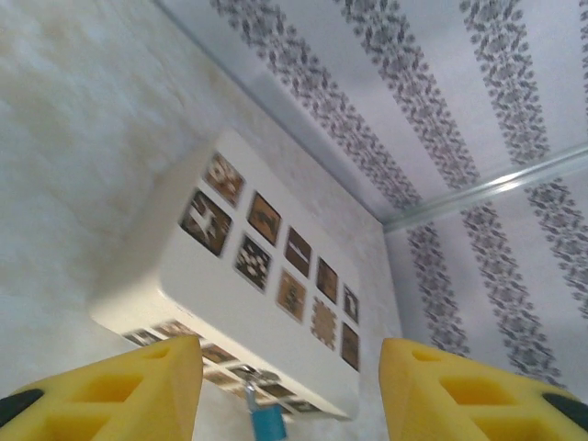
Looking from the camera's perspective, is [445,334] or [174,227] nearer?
[174,227]

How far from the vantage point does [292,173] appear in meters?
0.585

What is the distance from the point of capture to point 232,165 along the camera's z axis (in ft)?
1.004

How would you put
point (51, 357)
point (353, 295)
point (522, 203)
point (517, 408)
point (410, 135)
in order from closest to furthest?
point (517, 408) < point (51, 357) < point (353, 295) < point (410, 135) < point (522, 203)

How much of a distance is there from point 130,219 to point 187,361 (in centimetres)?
25.3

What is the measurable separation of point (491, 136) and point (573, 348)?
40.7 centimetres

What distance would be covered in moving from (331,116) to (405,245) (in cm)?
40.8

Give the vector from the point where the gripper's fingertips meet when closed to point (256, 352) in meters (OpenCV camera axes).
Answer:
(-0.023, 0.056, 0.158)

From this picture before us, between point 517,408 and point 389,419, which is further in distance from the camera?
point 389,419

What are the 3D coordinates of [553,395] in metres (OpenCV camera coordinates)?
(0.047, 0.031, 0.064)

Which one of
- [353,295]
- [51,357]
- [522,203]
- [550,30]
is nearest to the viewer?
[51,357]

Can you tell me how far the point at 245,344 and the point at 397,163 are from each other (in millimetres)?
614

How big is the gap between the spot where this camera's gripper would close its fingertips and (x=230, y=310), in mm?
159

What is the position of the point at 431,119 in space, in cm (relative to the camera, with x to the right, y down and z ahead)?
(26.5, -19.2, 66.5)

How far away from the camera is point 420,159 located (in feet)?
2.471

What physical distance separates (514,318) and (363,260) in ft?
1.022

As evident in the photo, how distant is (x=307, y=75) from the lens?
0.580 metres

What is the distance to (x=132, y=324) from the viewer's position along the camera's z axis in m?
0.245

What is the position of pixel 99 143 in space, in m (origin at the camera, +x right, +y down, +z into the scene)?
(-0.161, -0.068, 0.306)

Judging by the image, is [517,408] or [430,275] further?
[430,275]

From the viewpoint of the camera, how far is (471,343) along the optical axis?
2.345 ft

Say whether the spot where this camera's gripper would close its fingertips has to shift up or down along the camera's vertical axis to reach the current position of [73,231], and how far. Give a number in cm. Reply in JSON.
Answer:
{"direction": "up", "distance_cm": 2.8}

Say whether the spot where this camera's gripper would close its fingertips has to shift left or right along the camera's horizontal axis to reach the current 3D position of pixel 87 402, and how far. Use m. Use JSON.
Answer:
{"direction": "left", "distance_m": 0.035}

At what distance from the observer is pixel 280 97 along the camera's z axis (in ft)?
2.005

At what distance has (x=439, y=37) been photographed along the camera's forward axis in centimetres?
53.4

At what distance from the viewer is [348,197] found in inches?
29.58

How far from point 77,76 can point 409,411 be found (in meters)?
0.357
